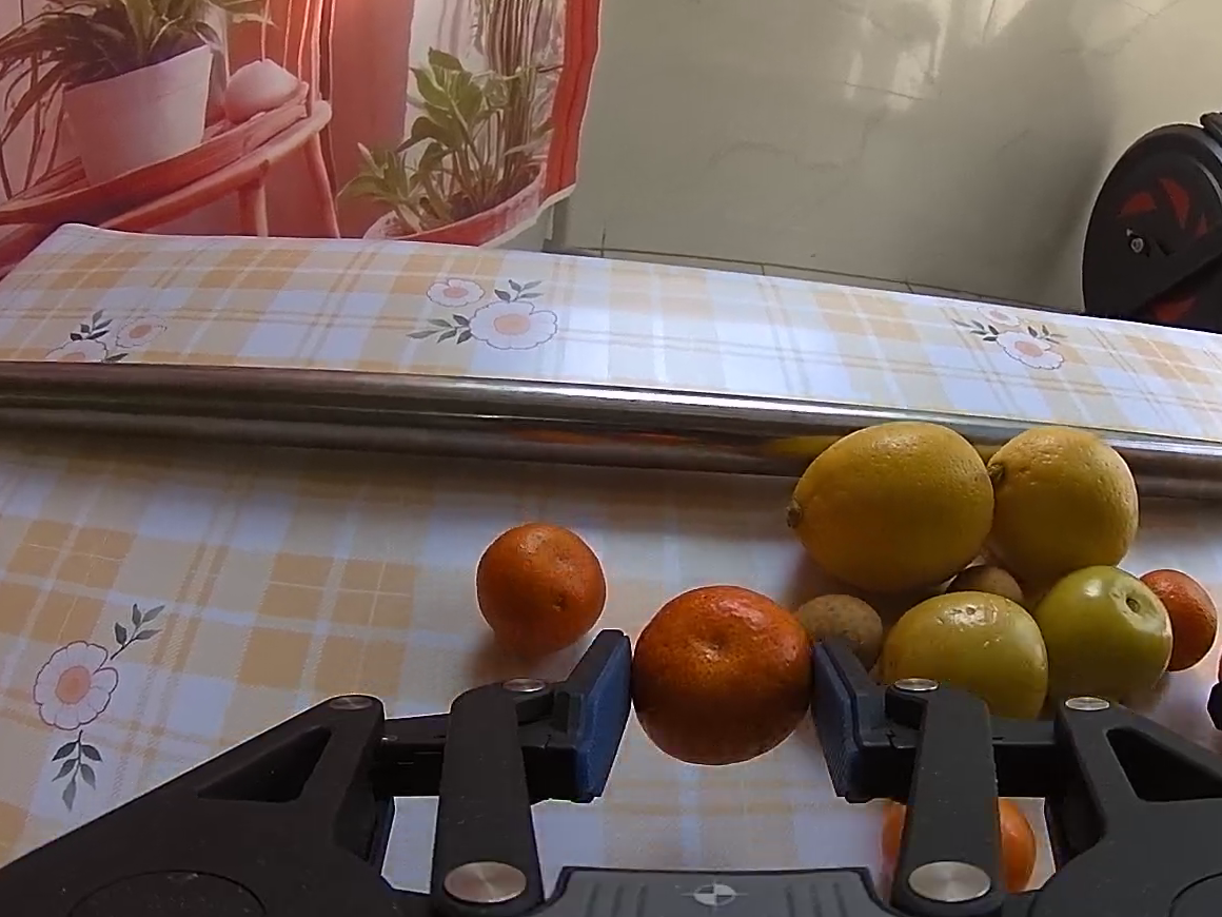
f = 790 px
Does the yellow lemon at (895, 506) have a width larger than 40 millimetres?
yes
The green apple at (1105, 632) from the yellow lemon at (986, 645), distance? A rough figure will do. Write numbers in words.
forty-seven millimetres
